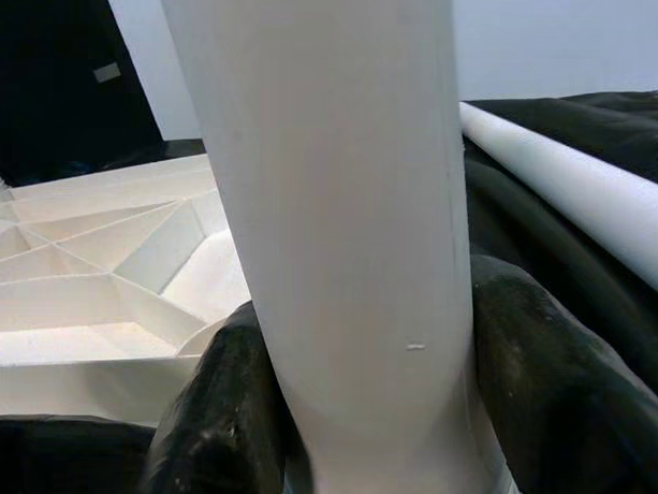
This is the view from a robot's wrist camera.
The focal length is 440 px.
1. What's the distance to the spot at pixel (453, 277) from the camera position (millimetres)? Reply in plain English.
The range from the camera to the spot at pixel (453, 277) is 63 mm.
2. How far does the leg located at (350, 237) sit from the spot at pixel (271, 303) (millimetres)? Reply in plain English.
distance from the spot at pixel (271, 303) to the leg located at (350, 237) is roughly 16 mm
3. quick q: the leg located at (350, 237) under 100 mm from the cam?
yes
4. What's the camera depth reading for the spot at pixel (352, 382) (millimetres)? Reply in plain English.
From where the picture was taken, the spot at pixel (352, 382) is about 64 mm away.
5. Taking 48 mm as the threshold, is the spot at pixel (403, 314) beyond it from the camera?
yes
6. I need to know if the spot at pixel (414, 461) is closer than 97 mm to the camera.
yes
7. What's the z-distance of the spot at pixel (407, 402) from the camera (millimetres)? Reply in plain English.
The estimated depth of the spot at pixel (407, 402) from the camera is 65 mm.
8. the depth at the spot at pixel (271, 303) (millimetres)? Reply in plain English.
Relative to the camera, the spot at pixel (271, 303) sits at a depth of 63 mm.
